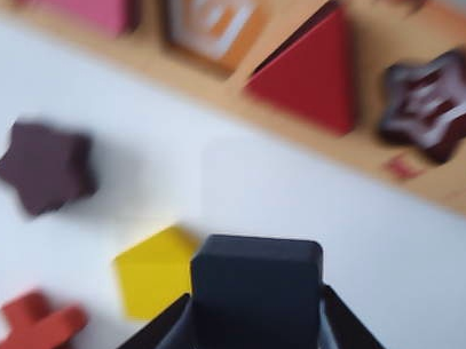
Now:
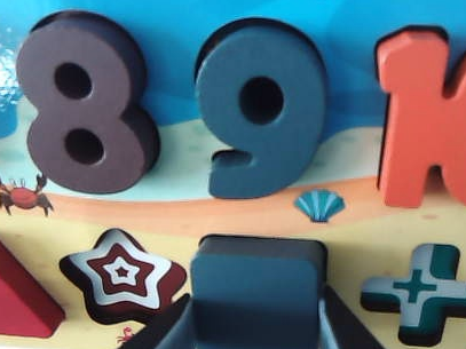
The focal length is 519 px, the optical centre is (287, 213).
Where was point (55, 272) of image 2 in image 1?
[373, 79]
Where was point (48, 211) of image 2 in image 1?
[416, 10]
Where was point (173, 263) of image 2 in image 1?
out of view
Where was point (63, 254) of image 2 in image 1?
[394, 62]
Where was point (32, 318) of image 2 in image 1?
[340, 111]
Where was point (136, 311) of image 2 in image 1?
[415, 143]
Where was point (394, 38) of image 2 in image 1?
out of view
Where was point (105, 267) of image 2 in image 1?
[415, 90]
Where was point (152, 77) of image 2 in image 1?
out of view
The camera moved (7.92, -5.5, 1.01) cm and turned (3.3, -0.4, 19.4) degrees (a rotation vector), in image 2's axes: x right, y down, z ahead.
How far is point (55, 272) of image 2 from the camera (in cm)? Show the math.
Same point in image 1: (373, 79)
Lens distortion: small
Without the rotation = (373, 79) rotated by (-3.3, 0.4, -19.4) degrees = (332, 89)
Disparity in x = 332 - 55 = 277 px
Pixels from centre = 332 - 287 = 45 px
Depth = (focal length × move right - pixels from centre × move ahead) / disparity = (519 × 7.92 - 45 × 1.01) / 277 = (4110.48 - 45.45) / 277 = 4065.03 / 277 = 14.7 cm
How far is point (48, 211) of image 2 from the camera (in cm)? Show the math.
Same point in image 1: (416, 10)
Lens distortion: small
Without the rotation = (416, 10) rotated by (-3.3, 0.4, -19.4) degrees = (349, 12)
Disparity in x = 349 - 48 = 301 px
Pixels from centre = 349 - 287 = 62 px
Depth = (focal length × move right - pixels from centre × move ahead) / disparity = (519 × 7.92 - 62 × 1.01) / 301 = (4110.48 - 62.62) / 301 = 4047.86 / 301 = 13.4 cm
